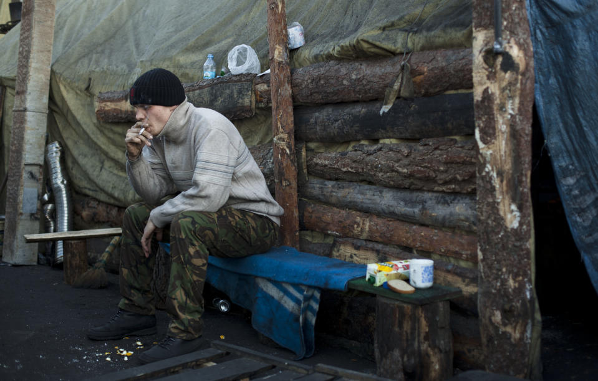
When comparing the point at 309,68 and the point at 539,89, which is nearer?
the point at 539,89

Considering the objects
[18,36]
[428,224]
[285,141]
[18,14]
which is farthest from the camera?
[18,14]

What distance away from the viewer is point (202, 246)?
333 centimetres

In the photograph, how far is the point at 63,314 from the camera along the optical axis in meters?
4.36

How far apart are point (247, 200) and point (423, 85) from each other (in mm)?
1247

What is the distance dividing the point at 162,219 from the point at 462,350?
5.99 feet

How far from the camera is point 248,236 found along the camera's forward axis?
3.58 meters

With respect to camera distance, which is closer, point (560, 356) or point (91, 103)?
point (560, 356)

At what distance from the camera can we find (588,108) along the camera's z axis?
3.01 meters

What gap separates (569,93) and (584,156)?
1.08 ft

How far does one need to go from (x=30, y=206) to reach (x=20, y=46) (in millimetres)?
1656

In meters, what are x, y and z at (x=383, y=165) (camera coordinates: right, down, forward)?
(0.51, -0.15, 3.69)

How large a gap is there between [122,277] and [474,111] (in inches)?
90.4

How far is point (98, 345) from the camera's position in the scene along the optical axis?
3.61 m

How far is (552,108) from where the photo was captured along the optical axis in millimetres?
3109

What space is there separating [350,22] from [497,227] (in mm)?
2117

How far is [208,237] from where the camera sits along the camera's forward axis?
3.38 metres

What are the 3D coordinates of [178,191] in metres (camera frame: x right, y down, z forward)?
(-0.82, 0.01, 4.11)

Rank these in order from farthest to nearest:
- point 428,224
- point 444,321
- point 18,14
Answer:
point 18,14, point 428,224, point 444,321

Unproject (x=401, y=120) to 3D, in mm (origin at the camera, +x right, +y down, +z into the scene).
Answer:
(609, -416, 3590)

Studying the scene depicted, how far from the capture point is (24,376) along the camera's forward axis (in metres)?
3.06

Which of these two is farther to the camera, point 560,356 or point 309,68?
point 309,68

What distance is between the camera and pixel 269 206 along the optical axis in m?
3.77
